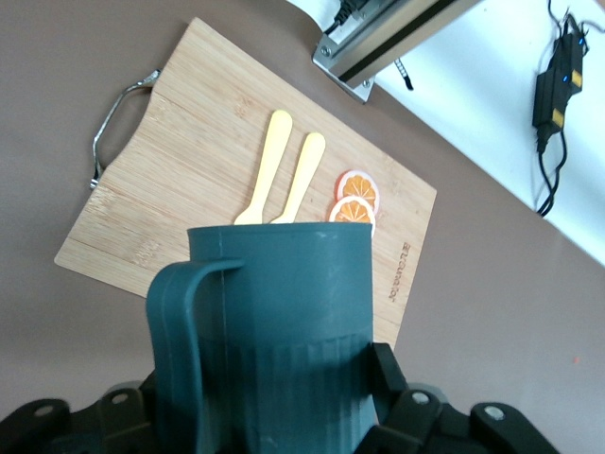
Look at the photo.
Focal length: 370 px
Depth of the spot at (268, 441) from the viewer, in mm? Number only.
118
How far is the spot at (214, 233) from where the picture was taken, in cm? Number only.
12.1
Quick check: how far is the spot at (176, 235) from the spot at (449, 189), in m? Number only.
0.363
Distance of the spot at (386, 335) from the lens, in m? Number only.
0.399
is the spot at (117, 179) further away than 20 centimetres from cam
Yes
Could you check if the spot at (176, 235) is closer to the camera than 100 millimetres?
No
